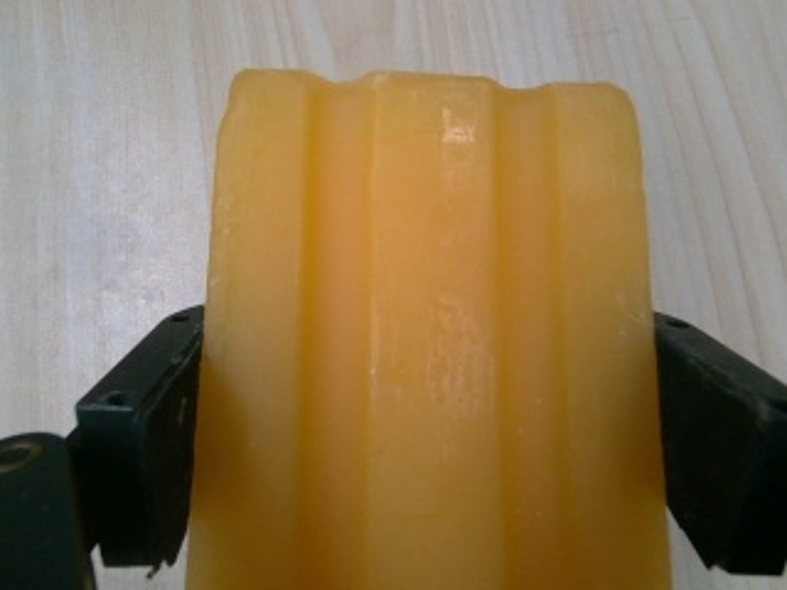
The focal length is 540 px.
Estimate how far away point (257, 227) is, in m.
0.08
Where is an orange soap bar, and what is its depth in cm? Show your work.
Location: (429, 424)
Edge pixels: (205, 330), (652, 330)
Size in pixels = 652 − 205 = 447 px
Physical size ≈ 6.5 cm
Distance from the camera = focal length × physical size / size in pixels = 540 × 6.5 / 447 = 7.9 cm
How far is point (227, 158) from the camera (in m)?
0.08
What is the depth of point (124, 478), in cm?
6.5
